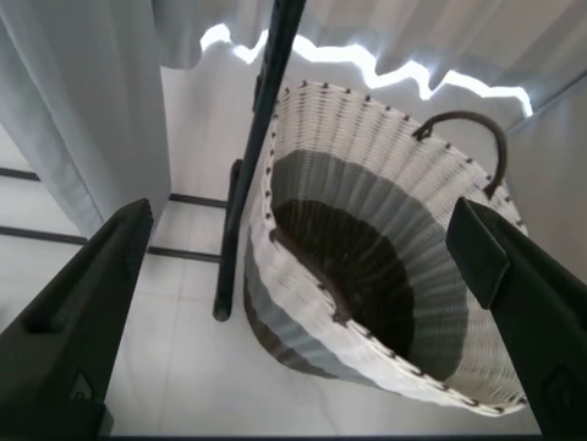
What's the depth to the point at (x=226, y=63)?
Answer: 116.9 centimeters
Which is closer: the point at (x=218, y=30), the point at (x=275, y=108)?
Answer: the point at (x=275, y=108)
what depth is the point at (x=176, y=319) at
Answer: 83.9 centimeters
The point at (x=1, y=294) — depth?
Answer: 77.8 centimeters
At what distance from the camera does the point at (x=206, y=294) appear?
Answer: 87.5 centimeters
